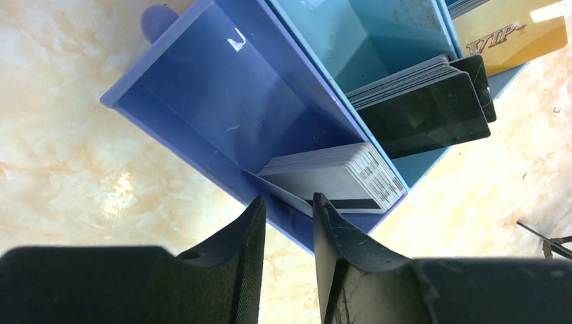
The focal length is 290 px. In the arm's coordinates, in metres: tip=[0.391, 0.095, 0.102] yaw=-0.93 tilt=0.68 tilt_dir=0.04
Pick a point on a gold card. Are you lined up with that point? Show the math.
Gold card: at (511, 30)
Going straight down, the gripper lands at: (247, 157)
Gap right in the picture ≈ 0.158 m
Gap up in the picture ≈ 0.088 m
Picture right, in the arm's axes = (cos(yaw), sin(yaw)) = (cos(-0.93), sin(-0.93)) = (0.598, -0.802)
Picture up, in the arm's axes = (-sin(yaw), cos(yaw)) = (0.802, 0.598)
Move = gap right × picture right + gap up × picture up = 0.158 × (0.598, -0.802) + 0.088 × (0.802, 0.598) = (0.165, -0.074) m
New position = tip + move = (0.391, 0.095) + (0.165, -0.074) = (0.556, 0.021) m
Length of the move = √(0.165² + (-0.074)²) = 0.181 m
Lined up (within 0.02 m)? 0.181 ≥ 0.02, so no
